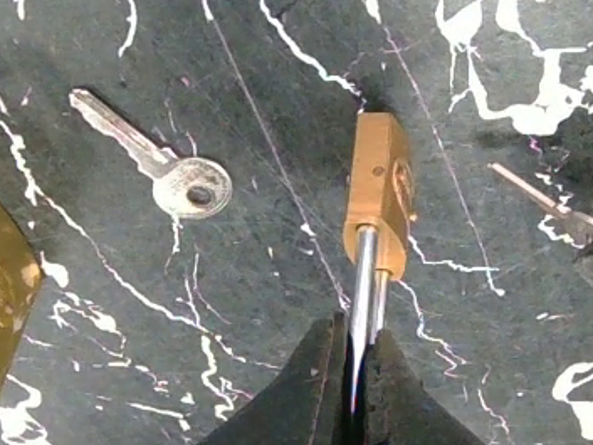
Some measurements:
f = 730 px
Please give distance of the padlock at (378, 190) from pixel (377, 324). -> The straight-line distance between the padlock at (378, 190) and pixel (377, 324) is 2.9 centimeters.
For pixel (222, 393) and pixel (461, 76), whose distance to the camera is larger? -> Measured from the camera, the farther of pixel (222, 393) and pixel (461, 76) is pixel (222, 393).
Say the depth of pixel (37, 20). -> Looking through the camera, pixel (37, 20) is about 15.4 centimeters away.
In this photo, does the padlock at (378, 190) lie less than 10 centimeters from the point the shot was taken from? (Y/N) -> N
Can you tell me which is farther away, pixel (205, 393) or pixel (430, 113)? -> Looking at pixel (205, 393) and pixel (430, 113), the one further back is pixel (205, 393).
